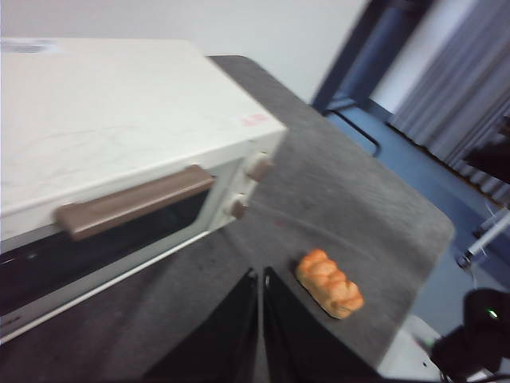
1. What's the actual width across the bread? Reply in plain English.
Approximately 2.2 inches.
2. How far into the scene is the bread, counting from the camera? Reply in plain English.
I'd say 20.1 inches.
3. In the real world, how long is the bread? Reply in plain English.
Around 4.1 inches long.
